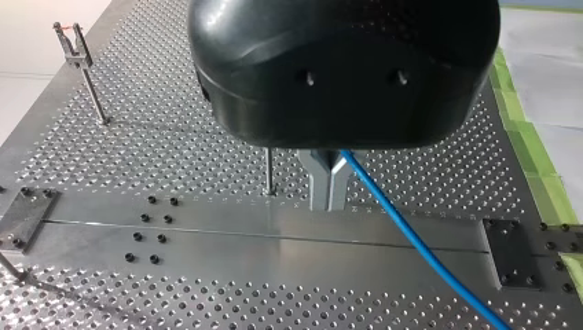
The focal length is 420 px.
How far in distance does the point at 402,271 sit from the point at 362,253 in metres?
0.053

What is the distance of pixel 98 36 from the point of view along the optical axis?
85.6 cm

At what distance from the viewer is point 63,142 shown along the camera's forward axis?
650 mm

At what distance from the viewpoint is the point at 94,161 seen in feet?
2.068

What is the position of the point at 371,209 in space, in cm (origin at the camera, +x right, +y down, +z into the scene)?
(10.7, 4.5, 58.8)

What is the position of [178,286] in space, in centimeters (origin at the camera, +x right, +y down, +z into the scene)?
(-14.0, 12.9, 49.7)

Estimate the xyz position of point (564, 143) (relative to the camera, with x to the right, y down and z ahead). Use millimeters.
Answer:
(446, -57, 697)

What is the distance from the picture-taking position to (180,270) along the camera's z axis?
0.512 metres

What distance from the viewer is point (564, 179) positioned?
643 mm

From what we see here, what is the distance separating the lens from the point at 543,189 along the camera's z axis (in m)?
0.627

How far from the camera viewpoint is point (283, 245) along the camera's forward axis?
54.4cm

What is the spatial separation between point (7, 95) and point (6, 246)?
155.3 cm

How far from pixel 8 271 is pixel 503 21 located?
3.459 feet

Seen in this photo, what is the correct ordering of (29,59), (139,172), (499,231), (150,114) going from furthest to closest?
(29,59) → (150,114) → (139,172) → (499,231)

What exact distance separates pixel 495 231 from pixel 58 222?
58.3cm

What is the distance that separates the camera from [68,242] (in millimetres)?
532

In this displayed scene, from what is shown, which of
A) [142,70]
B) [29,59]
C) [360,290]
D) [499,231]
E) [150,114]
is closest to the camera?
[360,290]

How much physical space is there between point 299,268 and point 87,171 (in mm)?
348

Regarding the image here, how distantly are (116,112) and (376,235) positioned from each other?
47.4 cm

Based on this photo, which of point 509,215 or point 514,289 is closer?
point 514,289

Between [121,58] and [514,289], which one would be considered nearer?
[514,289]

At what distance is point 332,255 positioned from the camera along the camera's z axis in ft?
1.761

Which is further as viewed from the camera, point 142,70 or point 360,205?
point 142,70
